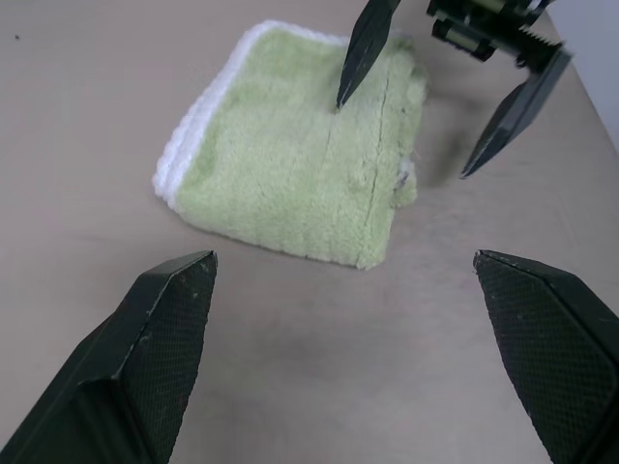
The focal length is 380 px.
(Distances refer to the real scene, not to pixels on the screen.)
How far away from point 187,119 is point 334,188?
9.2cm

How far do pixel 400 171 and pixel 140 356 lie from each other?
15.7 cm

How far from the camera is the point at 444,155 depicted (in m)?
0.213

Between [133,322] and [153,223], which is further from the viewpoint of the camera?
[153,223]

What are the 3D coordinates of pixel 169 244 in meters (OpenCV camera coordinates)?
(-0.068, 0.005, 0.186)

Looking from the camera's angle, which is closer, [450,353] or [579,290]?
[579,290]

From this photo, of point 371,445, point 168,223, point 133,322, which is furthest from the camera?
point 168,223

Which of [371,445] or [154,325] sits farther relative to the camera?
[371,445]

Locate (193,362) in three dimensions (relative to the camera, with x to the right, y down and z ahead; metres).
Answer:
(-0.026, 0.029, 0.085)

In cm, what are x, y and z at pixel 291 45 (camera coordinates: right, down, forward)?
(-1.1, -11.9, 24.0)

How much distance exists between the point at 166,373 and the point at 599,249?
0.654 feet

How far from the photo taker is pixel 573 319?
6.5 centimetres

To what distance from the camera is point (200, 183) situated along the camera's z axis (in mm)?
184

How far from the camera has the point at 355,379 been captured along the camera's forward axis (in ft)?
0.491

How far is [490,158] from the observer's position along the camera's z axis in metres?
0.177

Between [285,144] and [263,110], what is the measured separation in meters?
0.031

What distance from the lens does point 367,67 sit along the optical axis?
19.8 cm

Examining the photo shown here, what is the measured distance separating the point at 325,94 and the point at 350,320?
0.129 metres

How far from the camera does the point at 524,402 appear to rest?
80mm

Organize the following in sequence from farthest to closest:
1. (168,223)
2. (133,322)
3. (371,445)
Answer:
(168,223) > (371,445) > (133,322)

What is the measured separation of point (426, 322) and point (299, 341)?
2.15 inches

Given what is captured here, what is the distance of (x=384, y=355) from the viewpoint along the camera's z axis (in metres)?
0.155

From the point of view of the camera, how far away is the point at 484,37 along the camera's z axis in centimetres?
19.2
